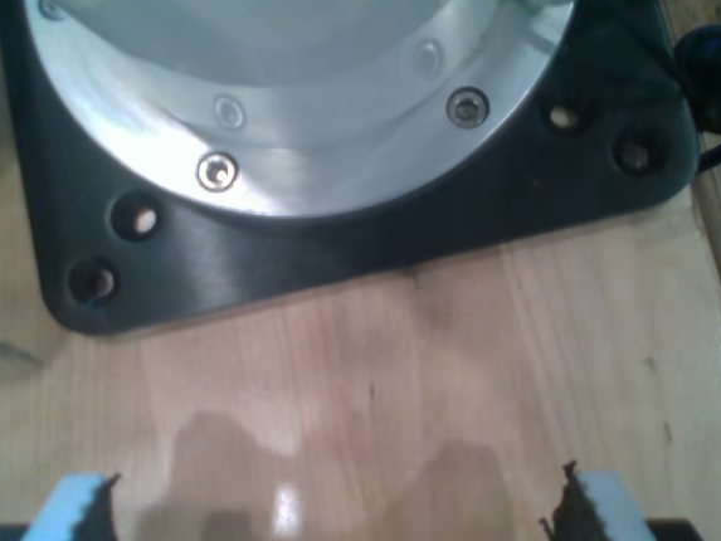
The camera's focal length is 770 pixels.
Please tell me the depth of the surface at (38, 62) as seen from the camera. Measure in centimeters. That's 17.8 centimeters.
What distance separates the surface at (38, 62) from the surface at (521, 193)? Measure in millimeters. My estimate is 114 millimeters.
